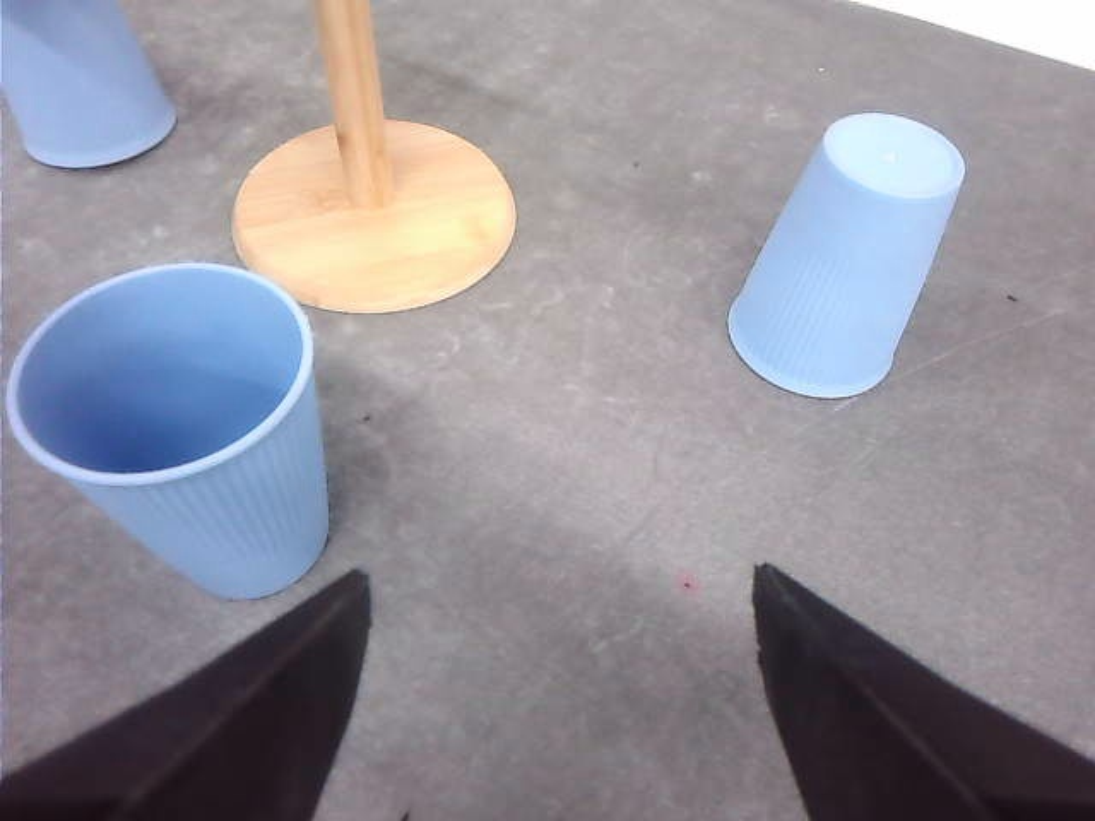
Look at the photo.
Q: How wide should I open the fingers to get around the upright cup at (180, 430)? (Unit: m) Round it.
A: I'd estimate 0.11 m.
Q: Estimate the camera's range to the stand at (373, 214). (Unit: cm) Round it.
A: Depth: 41 cm.
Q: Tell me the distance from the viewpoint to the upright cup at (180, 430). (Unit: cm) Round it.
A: Approximately 29 cm.
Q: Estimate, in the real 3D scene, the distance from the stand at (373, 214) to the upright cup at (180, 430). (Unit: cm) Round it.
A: Somewhere around 17 cm.
